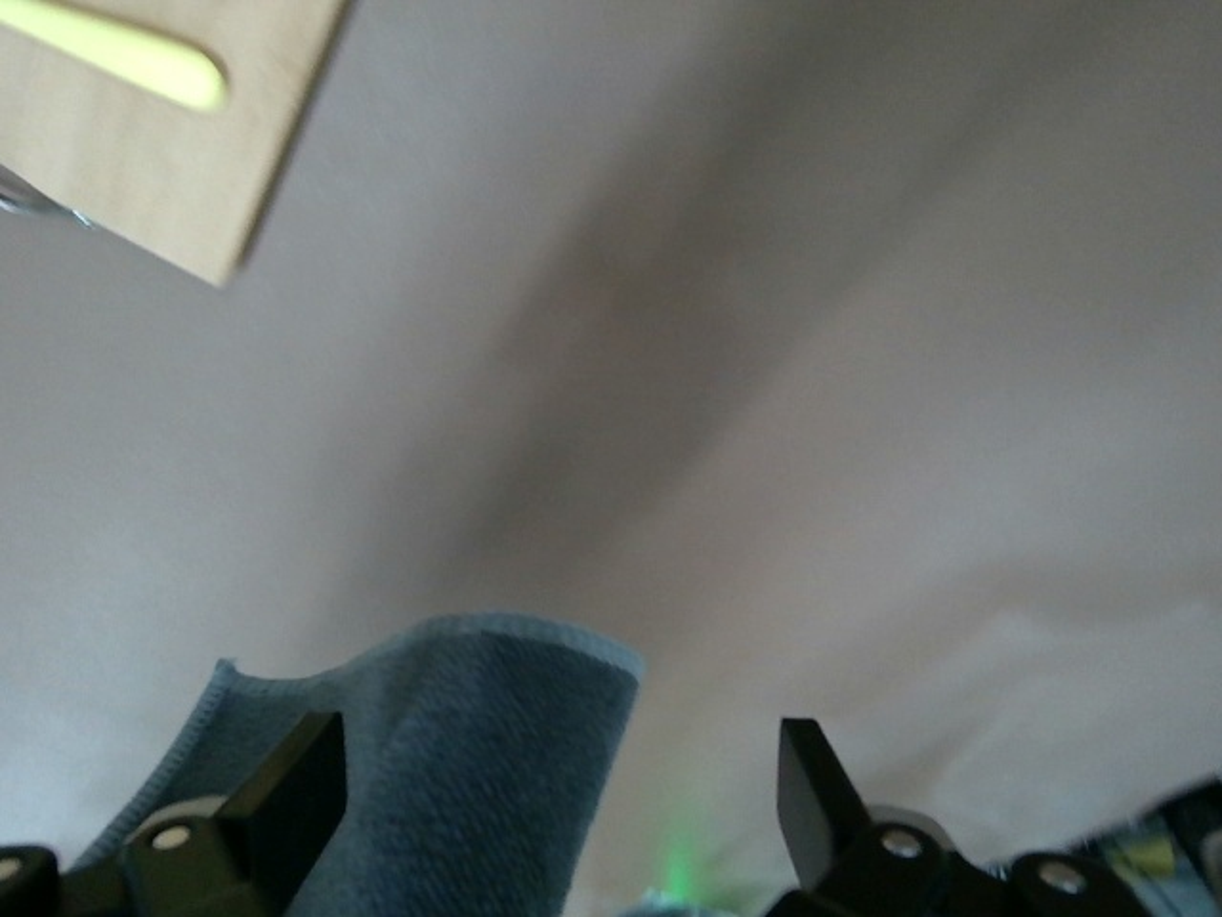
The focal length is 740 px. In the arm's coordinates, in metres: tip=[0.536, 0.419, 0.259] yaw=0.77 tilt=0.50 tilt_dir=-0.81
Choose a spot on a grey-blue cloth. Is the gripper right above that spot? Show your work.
Grey-blue cloth: pixel (485, 721)
Spot straight below the gripper: (571, 656)
Gap right in the picture ≈ -0.018 m
Gap up in the picture ≈ 0.000 m
Picture right, in the arm's axes = (cos(yaw), sin(yaw)) = (cos(0.77), sin(0.77)) = (0.718, 0.696)
Picture up, in the arm's axes = (-sin(yaw), cos(yaw)) = (-0.696, 0.718)
Move = gap right * picture right + gap up * picture up = -0.018 * (0.718, 0.696) + 0.000 * (-0.696, 0.718) = (-0.013, -0.013) m
New position = tip + move = (0.536, 0.419) + (-0.013, -0.013) = (0.523, 0.406) m
Distance to move = sqrt((-0.013)^2 + (-0.013)^2) = 0.018 m
Lined up (within 0.02 m)? 0.018 < 0.02, so yes
